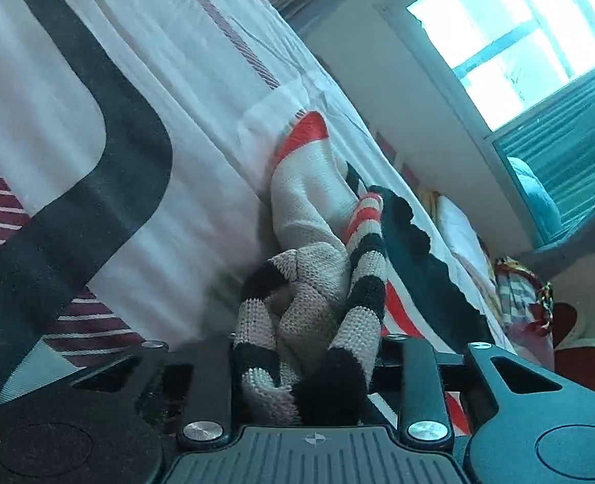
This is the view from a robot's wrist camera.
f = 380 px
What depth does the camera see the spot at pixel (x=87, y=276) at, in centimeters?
10.8
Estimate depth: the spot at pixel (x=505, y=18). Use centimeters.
146.6
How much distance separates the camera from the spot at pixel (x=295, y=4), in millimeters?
1407
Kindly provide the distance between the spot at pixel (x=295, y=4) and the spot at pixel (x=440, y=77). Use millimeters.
767
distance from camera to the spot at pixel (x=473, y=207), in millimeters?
1945
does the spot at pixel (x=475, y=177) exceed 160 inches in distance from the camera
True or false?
False
